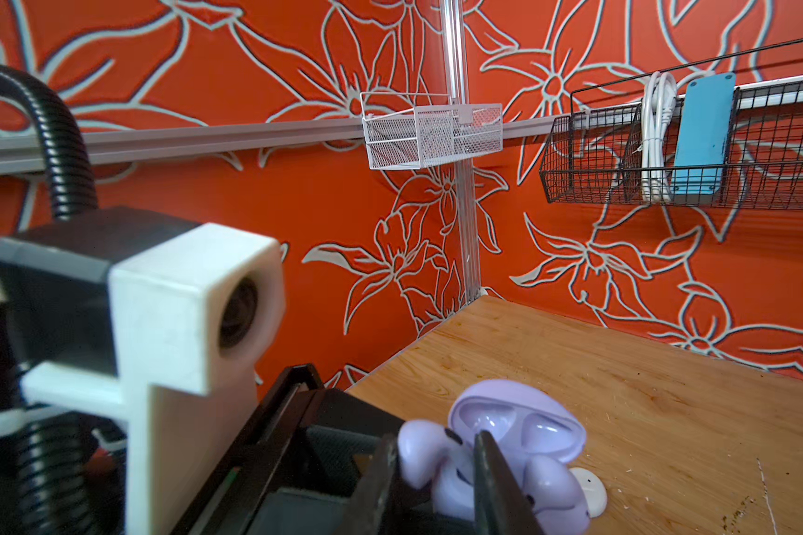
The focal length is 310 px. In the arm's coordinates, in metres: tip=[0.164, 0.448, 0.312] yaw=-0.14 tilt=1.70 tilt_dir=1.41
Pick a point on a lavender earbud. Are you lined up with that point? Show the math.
Lavender earbud: pixel (418, 452)
Going straight down, the gripper lands at: (433, 449)
Offset right in the image ≈ -0.004 m
Offset up in the image ≈ -0.005 m
Image right, in the arm's axes = (cos(yaw), sin(yaw)) = (cos(-0.14), sin(-0.14)) = (0.990, -0.140)
Image up, in the arm's axes = (-sin(yaw), cos(yaw)) = (0.140, 0.990)
Move = offset right × image right + offset up × image up = -0.004 × (0.990, -0.140) + (-0.005) × (0.140, 0.990) = (-0.005, -0.004) m
New position = tip + move = (0.164, 0.448) + (-0.005, -0.004) = (0.159, 0.444) m
Length of the move = √((-0.005)² + (-0.004)²) = 0.006 m
Lined up (within 0.02 m)? 0.006 < 0.02, so yes
